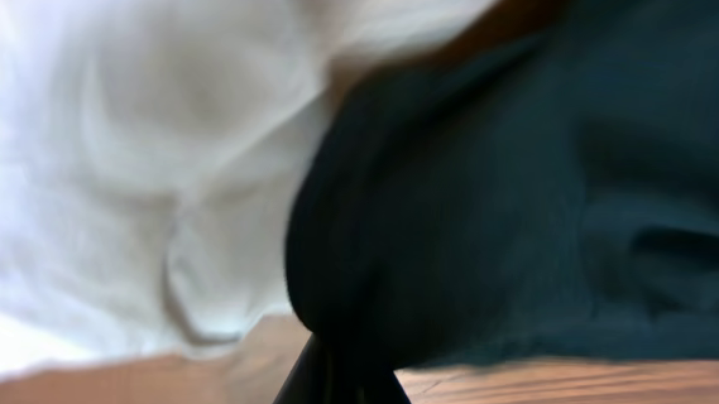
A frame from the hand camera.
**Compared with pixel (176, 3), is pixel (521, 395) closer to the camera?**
nope

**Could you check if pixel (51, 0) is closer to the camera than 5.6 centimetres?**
nope

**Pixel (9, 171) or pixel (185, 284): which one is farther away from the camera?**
pixel (185, 284)

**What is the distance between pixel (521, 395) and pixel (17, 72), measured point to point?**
38.8 centimetres

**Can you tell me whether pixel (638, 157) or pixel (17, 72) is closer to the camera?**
pixel (17, 72)

